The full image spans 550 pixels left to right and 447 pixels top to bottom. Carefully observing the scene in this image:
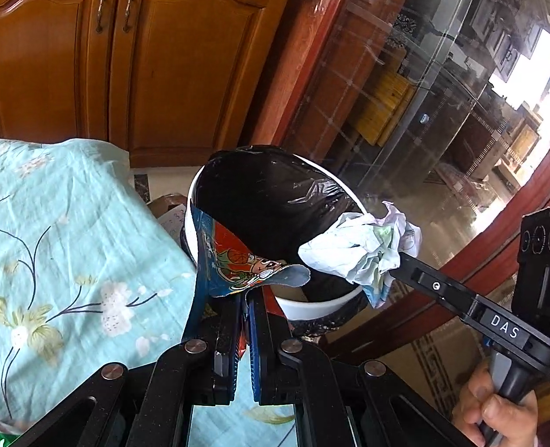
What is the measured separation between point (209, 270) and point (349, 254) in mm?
87

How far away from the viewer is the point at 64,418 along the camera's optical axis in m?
0.04

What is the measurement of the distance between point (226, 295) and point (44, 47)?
0.76m

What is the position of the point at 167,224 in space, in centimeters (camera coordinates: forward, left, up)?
(47.7, 20.0, -0.2)

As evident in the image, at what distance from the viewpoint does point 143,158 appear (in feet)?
2.65

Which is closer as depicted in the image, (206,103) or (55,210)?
(55,210)

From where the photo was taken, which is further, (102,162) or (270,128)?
(270,128)

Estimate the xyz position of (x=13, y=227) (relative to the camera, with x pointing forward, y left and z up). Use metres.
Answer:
(0.161, 0.237, -0.003)

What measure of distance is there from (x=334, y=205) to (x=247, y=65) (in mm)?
588

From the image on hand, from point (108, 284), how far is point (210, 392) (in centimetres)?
15.6

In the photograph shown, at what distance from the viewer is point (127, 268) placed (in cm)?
18.9

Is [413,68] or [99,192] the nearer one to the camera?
[99,192]

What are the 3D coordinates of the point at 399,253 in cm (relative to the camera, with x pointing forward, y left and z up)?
(16.0, -8.0, -1.9)

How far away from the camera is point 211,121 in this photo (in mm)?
811

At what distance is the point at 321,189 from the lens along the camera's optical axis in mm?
334

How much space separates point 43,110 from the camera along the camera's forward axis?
0.49 m

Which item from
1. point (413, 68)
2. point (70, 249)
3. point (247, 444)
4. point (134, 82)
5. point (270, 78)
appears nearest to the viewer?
point (247, 444)

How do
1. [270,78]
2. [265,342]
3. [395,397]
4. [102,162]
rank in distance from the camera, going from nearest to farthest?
[395,397] < [265,342] < [102,162] < [270,78]

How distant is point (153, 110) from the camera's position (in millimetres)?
687

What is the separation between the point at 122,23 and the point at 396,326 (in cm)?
90.6

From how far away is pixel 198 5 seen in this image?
0.50 metres

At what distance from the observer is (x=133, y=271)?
190 millimetres

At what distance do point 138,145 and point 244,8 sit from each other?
0.53 meters
